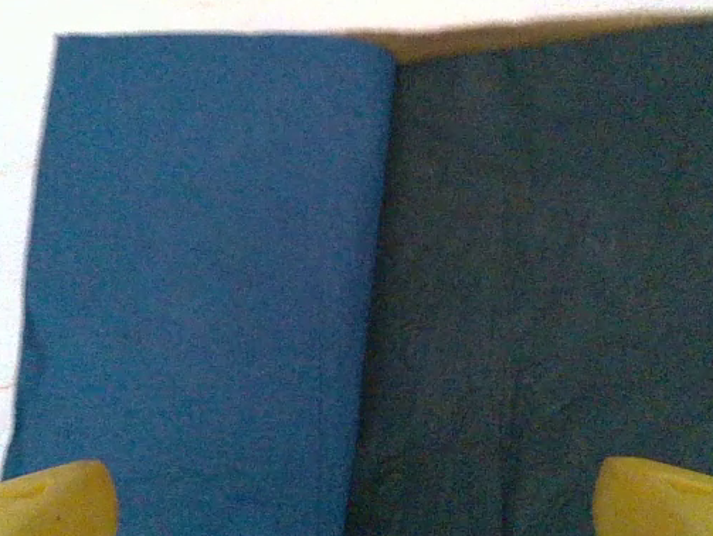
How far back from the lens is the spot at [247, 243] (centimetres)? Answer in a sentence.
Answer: The distance between the lens and the spot at [247, 243] is 15.8 cm.
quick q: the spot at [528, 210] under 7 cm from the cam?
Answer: no
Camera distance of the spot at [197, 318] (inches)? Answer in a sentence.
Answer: The camera is separated from the spot at [197, 318] by 6.3 in.
